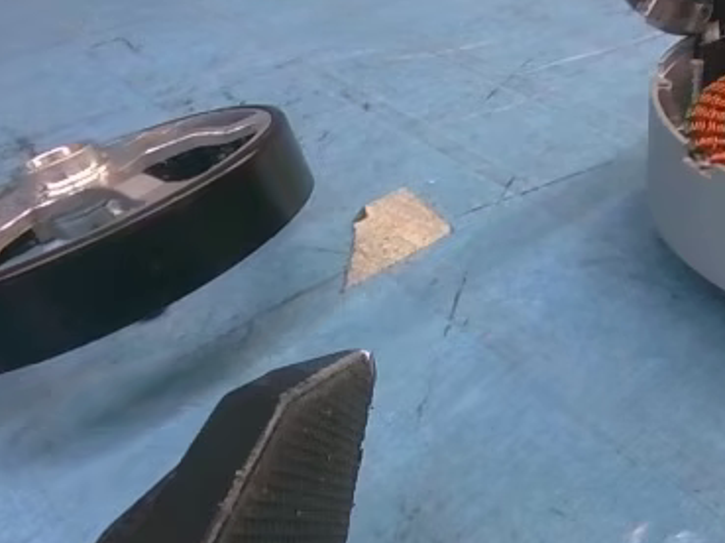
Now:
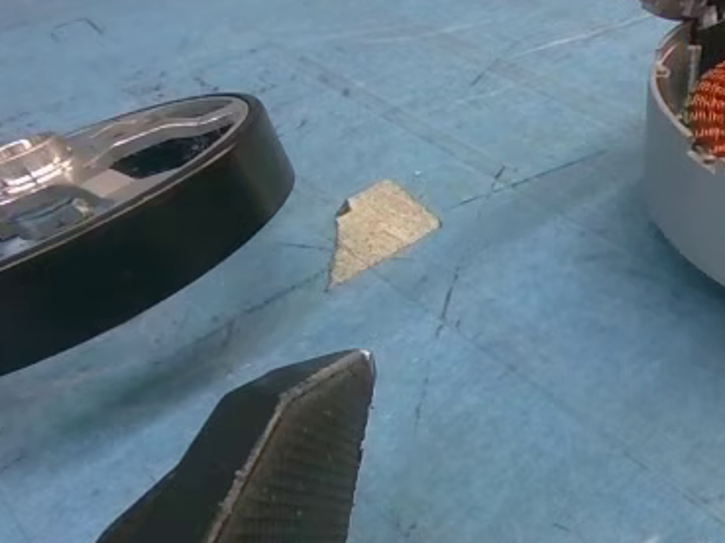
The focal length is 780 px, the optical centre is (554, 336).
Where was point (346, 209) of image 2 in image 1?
[363, 215]
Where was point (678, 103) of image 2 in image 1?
[681, 114]
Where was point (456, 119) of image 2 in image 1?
[470, 131]
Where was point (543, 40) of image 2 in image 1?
[556, 57]
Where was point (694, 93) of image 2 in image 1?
[695, 105]
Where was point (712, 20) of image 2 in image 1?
[714, 36]
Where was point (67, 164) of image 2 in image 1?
[103, 169]
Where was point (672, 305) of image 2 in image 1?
[671, 308]
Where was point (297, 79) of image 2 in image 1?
[319, 94]
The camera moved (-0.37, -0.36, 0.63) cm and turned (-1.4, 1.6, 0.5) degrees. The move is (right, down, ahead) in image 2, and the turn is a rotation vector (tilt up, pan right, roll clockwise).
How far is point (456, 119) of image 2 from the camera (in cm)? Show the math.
In image 1: (470, 131)
Lens distortion: small
Corrected for the turn = (470, 131) rotated by (1.4, -1.6, -0.5) degrees = (445, 111)
Disparity in x = 445 - 456 = -11 px
Pixels from centre = 445 - 554 = -109 px
Depth = (focal length * move right - pixels from centre * move ahead) / disparity = (780 * (-0.37) - (-109) * 0.63) / (-11) = (-288.6 - (-68.67)) / (-11) = -219.93 / (-11) = 20.0 cm
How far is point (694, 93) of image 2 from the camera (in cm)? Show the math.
In image 1: (695, 105)
Lens distortion: small
Corrected for the turn = (695, 105) rotated by (1.4, -1.6, -0.5) degrees = (671, 84)
Disparity in x = 671 - 694 = -23 px
Pixels from centre = 671 - 554 = 117 px
Depth = (focal length * move right - pixels from centre * move ahead) / disparity = (780 * (-0.37) - 117 * 0.63) / (-23) = (-288.6 - 73.71) / (-23) = -362.31 / (-23) = 15.8 cm
